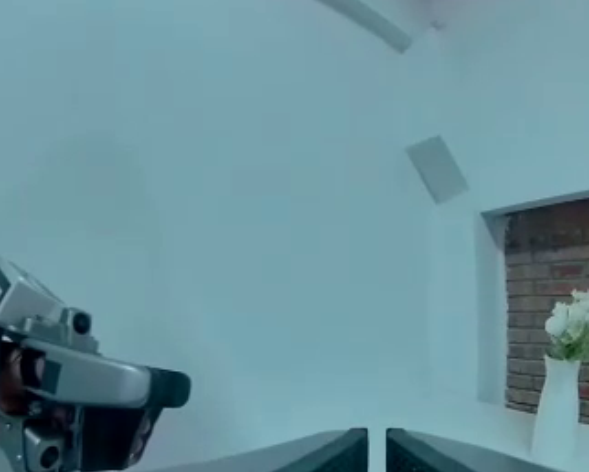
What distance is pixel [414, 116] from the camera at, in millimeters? 883 millimeters
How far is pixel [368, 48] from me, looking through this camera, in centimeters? 90.8 centimeters
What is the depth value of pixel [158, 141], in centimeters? 57.4 centimeters
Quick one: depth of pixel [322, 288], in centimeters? 67.4 centimeters
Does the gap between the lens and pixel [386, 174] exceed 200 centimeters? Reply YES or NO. NO
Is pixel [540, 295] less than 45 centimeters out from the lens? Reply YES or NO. NO
